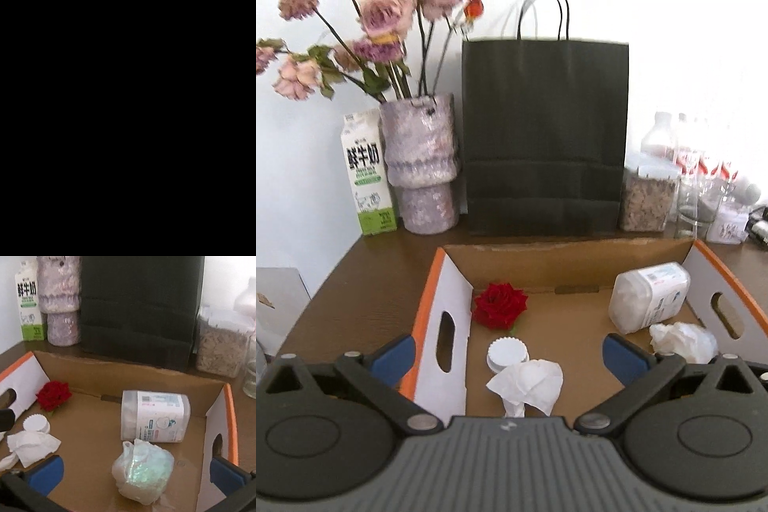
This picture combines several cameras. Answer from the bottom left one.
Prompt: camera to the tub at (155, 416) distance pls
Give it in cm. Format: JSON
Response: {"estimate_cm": 26.6}

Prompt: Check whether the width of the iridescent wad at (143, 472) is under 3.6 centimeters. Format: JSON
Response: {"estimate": false}

